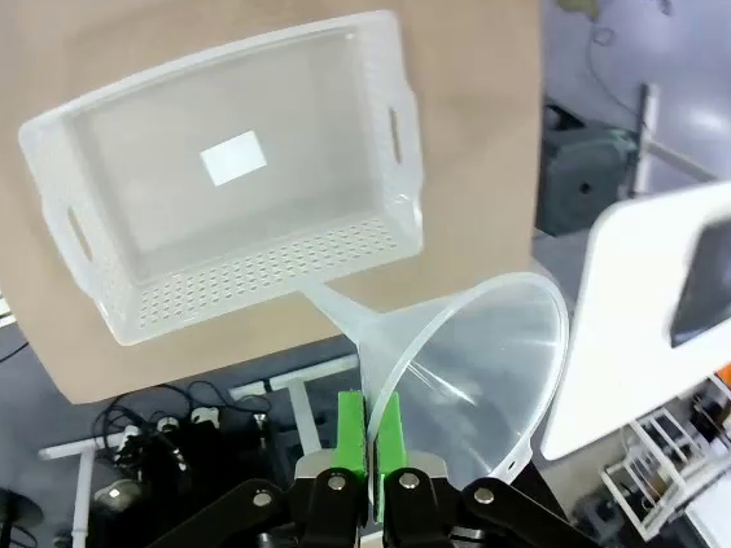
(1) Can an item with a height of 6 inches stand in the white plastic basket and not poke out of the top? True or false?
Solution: False.
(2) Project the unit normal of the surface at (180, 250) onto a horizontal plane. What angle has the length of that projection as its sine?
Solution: 0°.
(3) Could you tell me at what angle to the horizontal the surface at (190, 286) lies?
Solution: 86°.
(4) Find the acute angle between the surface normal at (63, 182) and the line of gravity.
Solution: 85°.
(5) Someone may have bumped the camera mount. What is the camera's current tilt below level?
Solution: 54°.
